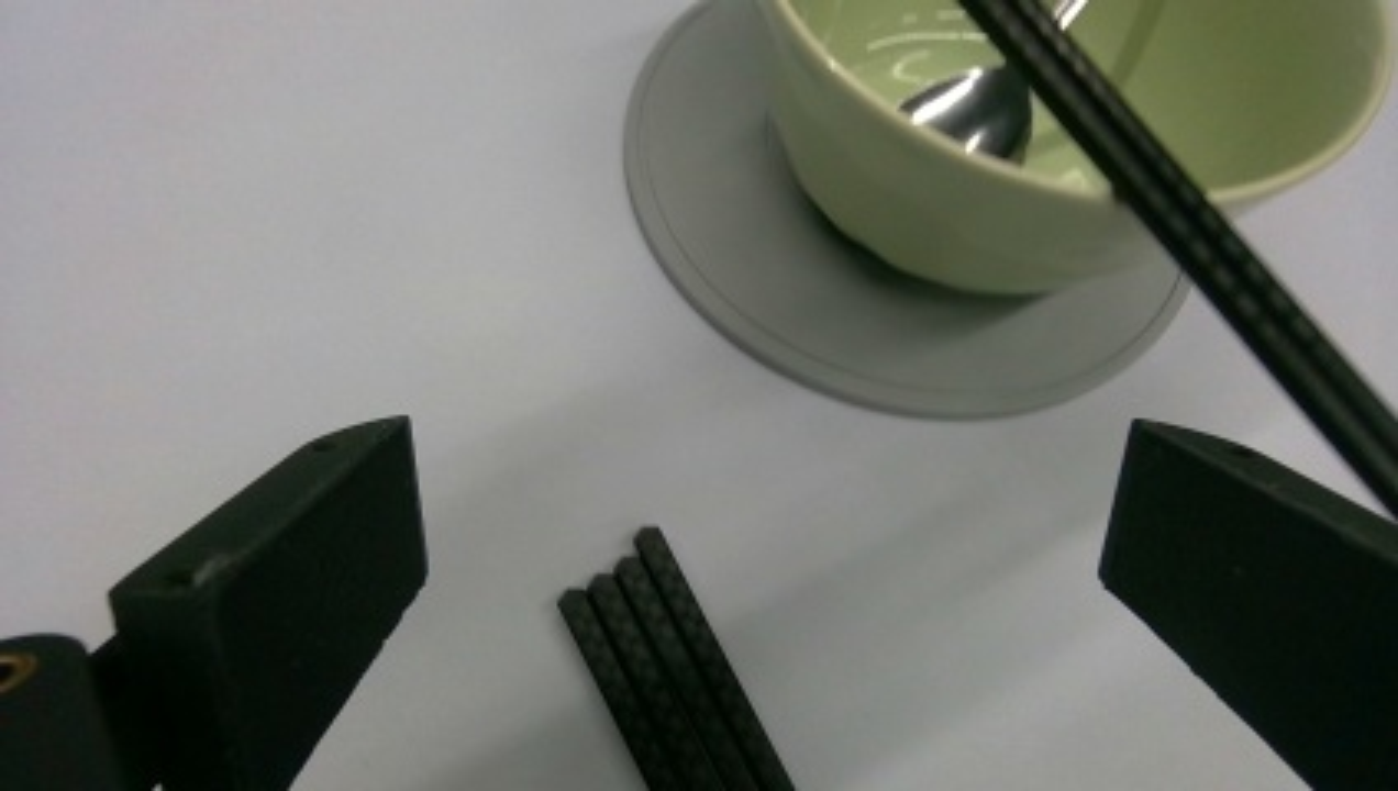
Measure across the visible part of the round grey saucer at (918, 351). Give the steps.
Physical size ≈ 14.1 cm
Edge pixels: (630, 102), (1086, 387)
Size in the image = √((1086 − 630)² + (387 − 102)²) = 538 px
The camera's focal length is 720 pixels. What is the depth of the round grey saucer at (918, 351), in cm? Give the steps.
Depth = focal length × physical size ÷ size in the image = 720 × 14.1 ÷ 538 = 18.9 cm
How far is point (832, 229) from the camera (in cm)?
18.6
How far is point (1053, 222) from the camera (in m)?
0.122
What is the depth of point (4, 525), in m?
0.150
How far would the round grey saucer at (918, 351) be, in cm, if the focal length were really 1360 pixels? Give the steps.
Depth = focal length × physical size ÷ size in the image = 1360 × 14.1 ÷ 538 = 35.6 cm
